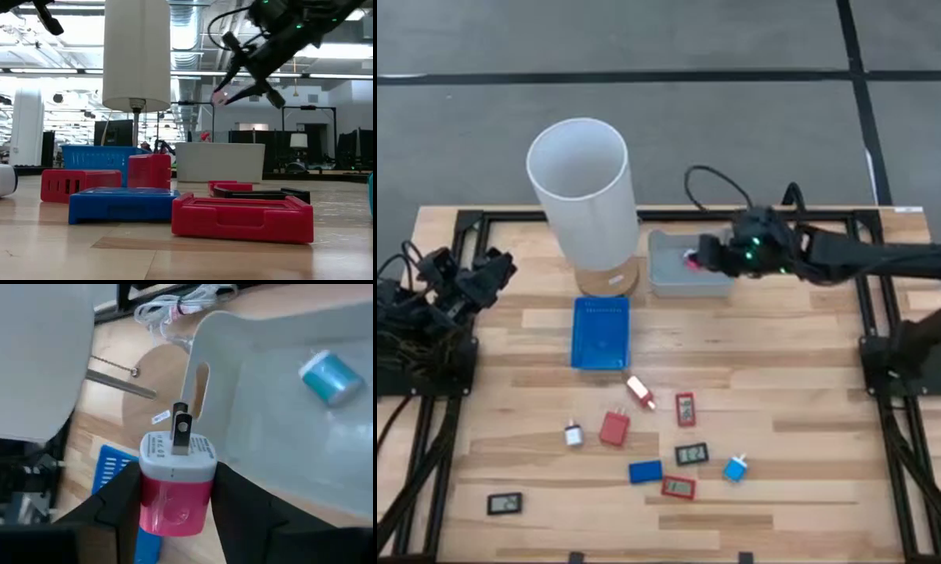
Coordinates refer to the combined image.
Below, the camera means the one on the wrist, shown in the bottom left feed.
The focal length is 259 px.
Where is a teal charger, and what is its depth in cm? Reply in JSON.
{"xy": [331, 377], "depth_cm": 20.5}
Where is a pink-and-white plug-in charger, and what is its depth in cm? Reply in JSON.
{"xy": [175, 487], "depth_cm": 9.0}
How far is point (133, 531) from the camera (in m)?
0.082
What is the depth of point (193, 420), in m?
0.252
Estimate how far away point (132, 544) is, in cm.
8.1
